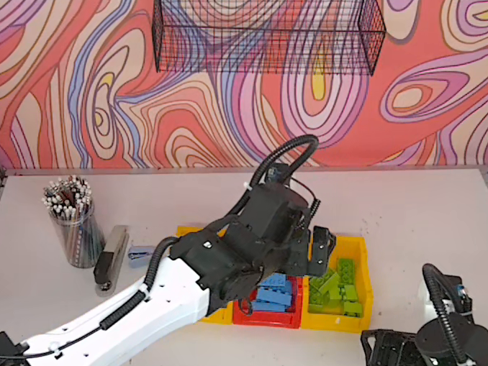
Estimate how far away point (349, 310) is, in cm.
95.6
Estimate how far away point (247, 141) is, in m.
1.237
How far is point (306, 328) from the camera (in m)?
0.946
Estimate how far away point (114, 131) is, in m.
1.208
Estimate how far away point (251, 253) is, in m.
0.593
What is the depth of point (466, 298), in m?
0.612
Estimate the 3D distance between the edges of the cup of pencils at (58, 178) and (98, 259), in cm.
17.6
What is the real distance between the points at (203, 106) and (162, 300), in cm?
72.9
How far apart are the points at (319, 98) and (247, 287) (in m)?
0.691
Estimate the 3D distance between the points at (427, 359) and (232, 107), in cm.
76.6
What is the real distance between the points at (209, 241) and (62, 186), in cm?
50.8
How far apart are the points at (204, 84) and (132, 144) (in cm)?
23.4
